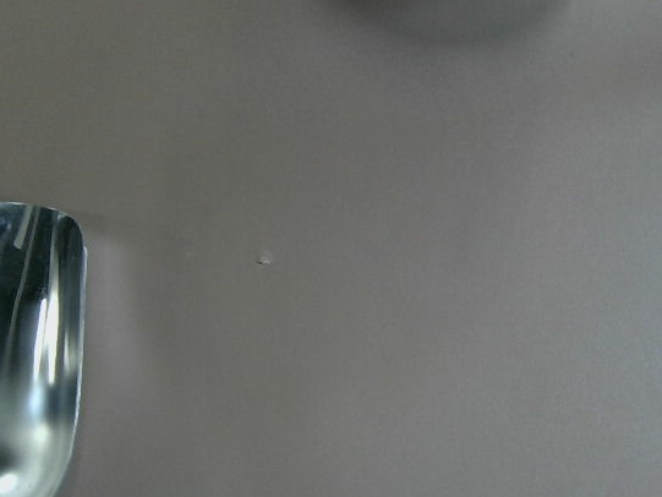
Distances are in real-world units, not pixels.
need distance pixel (331,105) to pixel (323,64)
A rough figure will do. Tell me briefly.

Pixel (331,105) and pixel (323,64) sit about 20 mm from each other.

Distance of pixel (59,231) from the lens? A rough figure will do. Tell me briefly.

The z-distance from the camera to pixel (59,231) is 259 mm.

Estimate how far from the lens pixel (45,102) is. A rough figure will do. Tell me briefly.

Pixel (45,102) is at a depth of 267 mm.

Is pixel (323,64) less than 650 mm away from where the picture was taken? Reply YES or NO.

YES.

